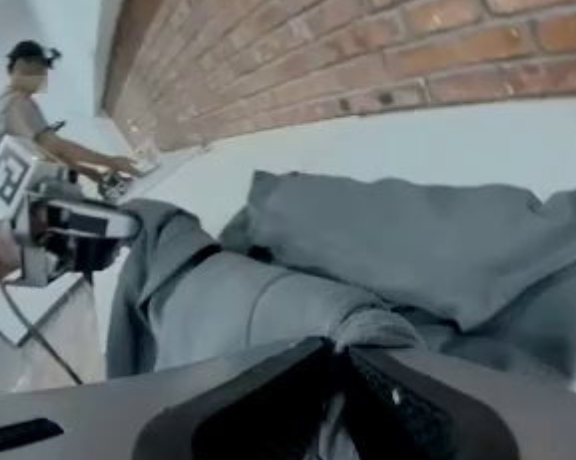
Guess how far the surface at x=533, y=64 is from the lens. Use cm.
~27.7 cm

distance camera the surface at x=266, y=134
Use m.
~0.853 m

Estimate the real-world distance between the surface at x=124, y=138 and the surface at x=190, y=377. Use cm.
~370.3 cm

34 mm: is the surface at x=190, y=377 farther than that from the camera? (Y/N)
Y

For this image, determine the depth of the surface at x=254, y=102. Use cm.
~82.7 cm

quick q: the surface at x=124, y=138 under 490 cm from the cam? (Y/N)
Y

